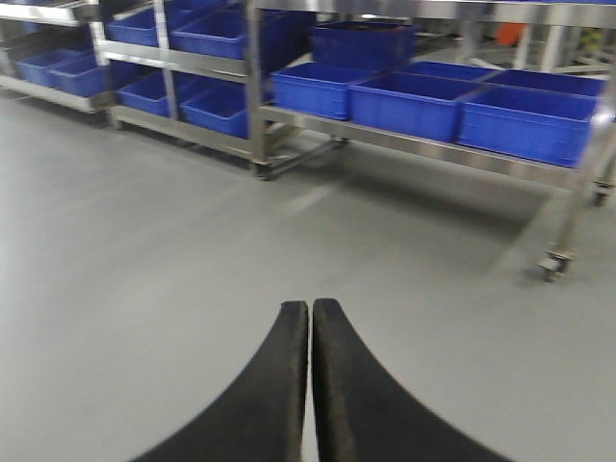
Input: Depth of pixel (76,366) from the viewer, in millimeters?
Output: approximately 1346 millimeters
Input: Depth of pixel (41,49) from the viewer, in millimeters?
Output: approximately 3793 millimeters
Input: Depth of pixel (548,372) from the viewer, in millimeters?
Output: approximately 1291 millimeters
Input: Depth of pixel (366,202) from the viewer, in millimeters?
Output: approximately 2219 millimeters
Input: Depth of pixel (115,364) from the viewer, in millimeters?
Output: approximately 1347 millimeters
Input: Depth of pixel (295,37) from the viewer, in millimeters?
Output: approximately 2452 millimeters
